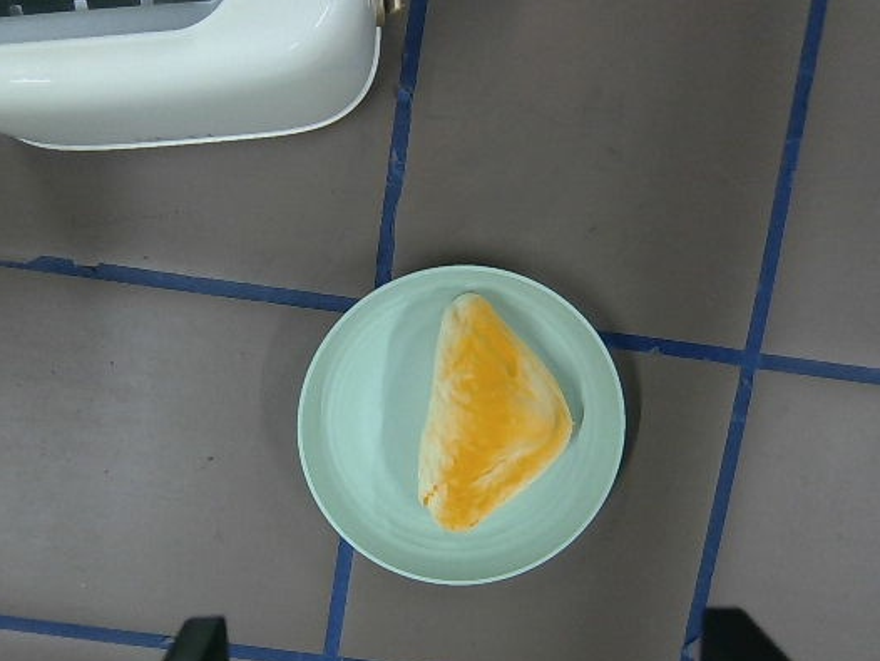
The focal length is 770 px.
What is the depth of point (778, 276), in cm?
48.3
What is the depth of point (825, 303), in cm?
48.6
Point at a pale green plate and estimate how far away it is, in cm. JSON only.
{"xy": [362, 410], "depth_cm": 48.4}
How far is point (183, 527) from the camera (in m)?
0.500
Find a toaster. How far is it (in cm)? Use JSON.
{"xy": [69, 47], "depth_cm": 30.4}
